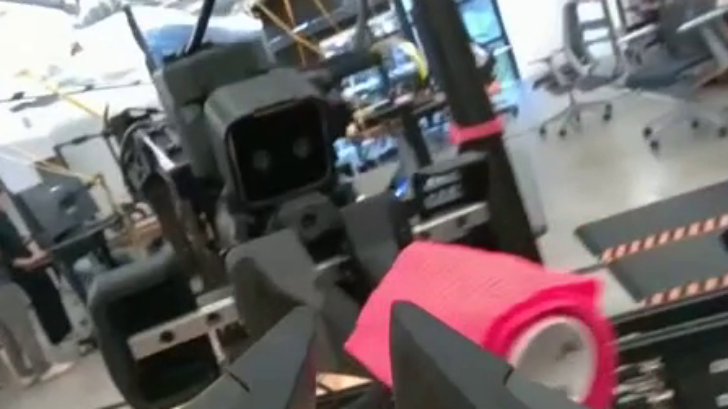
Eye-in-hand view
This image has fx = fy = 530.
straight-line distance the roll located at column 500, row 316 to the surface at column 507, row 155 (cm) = 46.1
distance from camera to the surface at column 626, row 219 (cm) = 301.0
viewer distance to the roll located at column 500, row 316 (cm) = 12.8
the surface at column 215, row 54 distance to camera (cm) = 26.2
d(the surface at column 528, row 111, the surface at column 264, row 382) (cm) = 516.4
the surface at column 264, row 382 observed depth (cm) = 6.7
